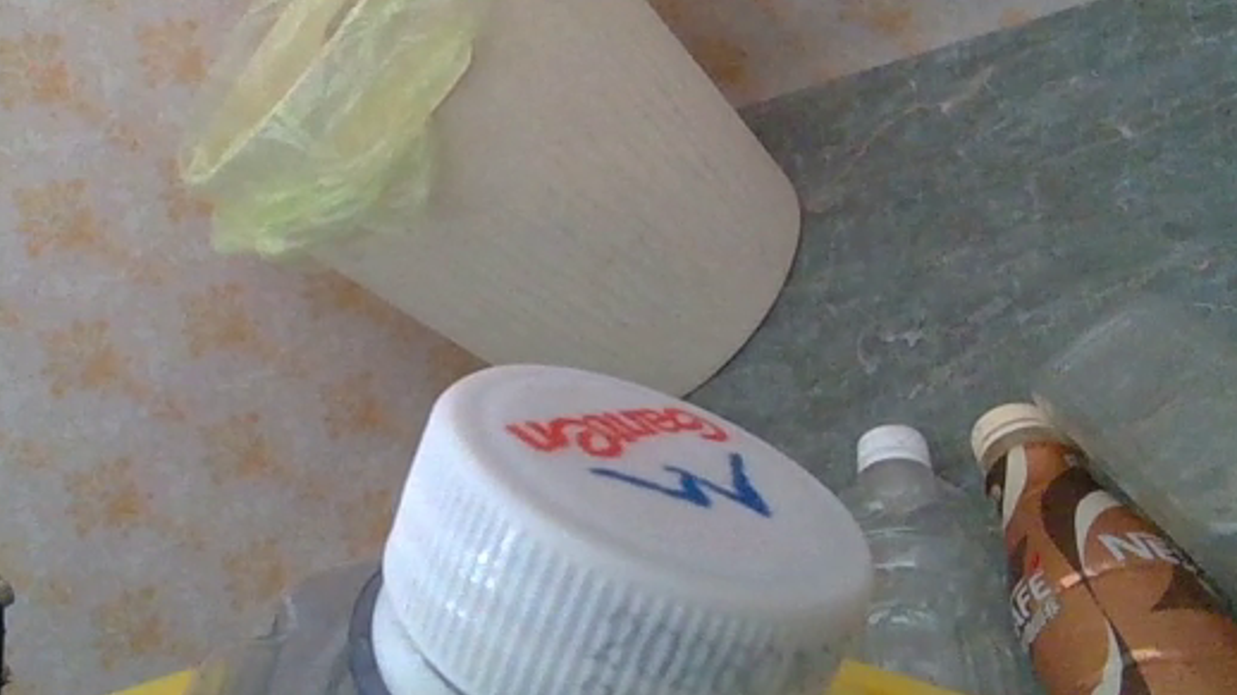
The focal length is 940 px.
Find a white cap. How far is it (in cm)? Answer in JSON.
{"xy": [619, 614], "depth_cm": 5.4}
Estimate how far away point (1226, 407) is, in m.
0.296
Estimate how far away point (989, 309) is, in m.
0.448
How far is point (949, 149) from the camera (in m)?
0.526
